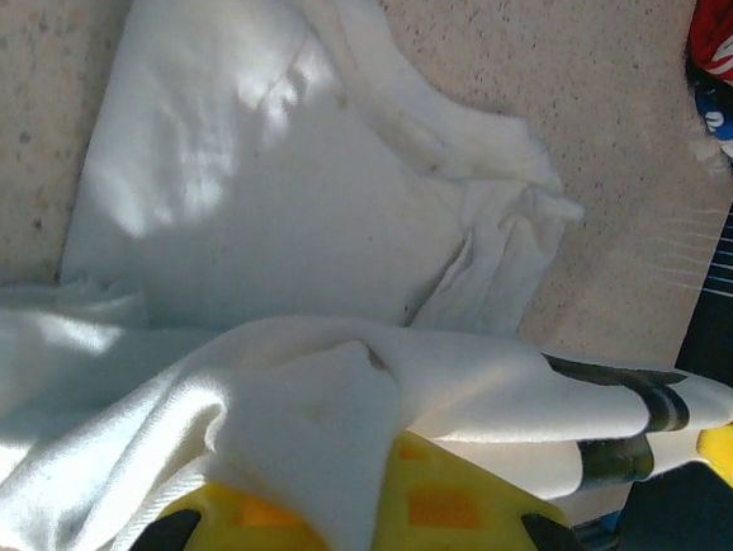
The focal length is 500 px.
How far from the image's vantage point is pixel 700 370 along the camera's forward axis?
2.211ft

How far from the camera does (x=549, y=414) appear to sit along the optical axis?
0.121 meters

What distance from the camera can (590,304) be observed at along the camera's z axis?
0.439 meters

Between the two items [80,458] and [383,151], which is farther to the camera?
[383,151]

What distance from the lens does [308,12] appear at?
0.629 ft

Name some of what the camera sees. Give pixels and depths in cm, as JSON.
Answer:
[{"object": "shirt", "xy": [264, 201], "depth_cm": 19.8}]

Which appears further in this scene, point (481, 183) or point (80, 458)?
point (481, 183)

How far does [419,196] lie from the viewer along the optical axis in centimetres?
25.7

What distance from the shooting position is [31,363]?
0.147m

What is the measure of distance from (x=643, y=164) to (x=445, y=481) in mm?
458

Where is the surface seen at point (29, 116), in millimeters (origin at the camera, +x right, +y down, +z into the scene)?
(-100, -47, 142)

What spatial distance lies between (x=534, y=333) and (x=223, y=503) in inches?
13.79

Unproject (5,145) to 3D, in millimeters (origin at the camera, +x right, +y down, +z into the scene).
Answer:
(-106, -38, 140)

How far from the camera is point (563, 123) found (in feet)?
1.111

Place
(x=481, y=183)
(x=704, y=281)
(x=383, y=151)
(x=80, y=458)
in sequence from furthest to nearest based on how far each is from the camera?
(x=704, y=281)
(x=481, y=183)
(x=383, y=151)
(x=80, y=458)

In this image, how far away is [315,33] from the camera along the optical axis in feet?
0.642

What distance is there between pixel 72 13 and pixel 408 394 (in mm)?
148

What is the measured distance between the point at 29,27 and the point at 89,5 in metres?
0.018
